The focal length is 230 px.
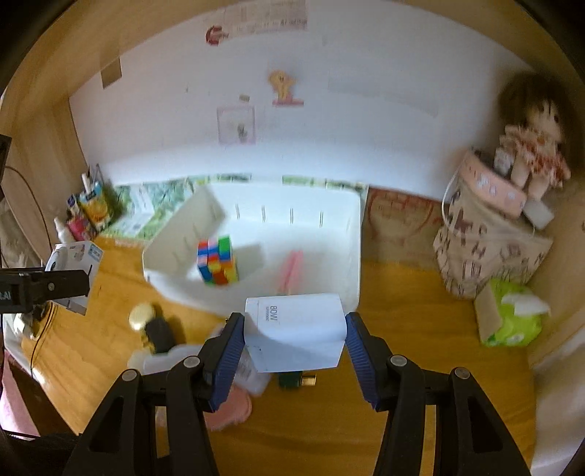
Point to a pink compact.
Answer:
(230, 409)

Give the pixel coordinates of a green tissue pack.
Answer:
(512,318)

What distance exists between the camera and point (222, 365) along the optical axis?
0.255ft

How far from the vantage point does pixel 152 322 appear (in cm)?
27.9

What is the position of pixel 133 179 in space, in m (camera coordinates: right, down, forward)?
(-0.421, -0.204, 0.447)

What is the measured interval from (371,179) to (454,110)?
200 mm

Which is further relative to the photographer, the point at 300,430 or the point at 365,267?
the point at 365,267

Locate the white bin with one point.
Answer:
[350,234]

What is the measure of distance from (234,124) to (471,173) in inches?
15.44

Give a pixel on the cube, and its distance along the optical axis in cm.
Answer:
(217, 265), 31.7 cm

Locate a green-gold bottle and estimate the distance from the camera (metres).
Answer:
[296,381], 0.220 metres

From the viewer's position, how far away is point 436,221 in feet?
1.269

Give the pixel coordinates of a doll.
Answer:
(532, 150)

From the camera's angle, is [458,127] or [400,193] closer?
[458,127]

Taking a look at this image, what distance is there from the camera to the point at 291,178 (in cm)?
39.0

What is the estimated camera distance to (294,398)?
236 millimetres

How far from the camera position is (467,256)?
273mm

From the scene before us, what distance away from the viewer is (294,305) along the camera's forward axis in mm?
119

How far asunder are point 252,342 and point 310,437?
18.8 cm

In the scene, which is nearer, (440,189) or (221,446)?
(221,446)

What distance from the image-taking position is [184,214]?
0.375 m

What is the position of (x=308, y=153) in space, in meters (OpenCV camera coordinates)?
(0.022, -0.176, 0.352)

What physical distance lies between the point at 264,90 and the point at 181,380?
0.376 metres
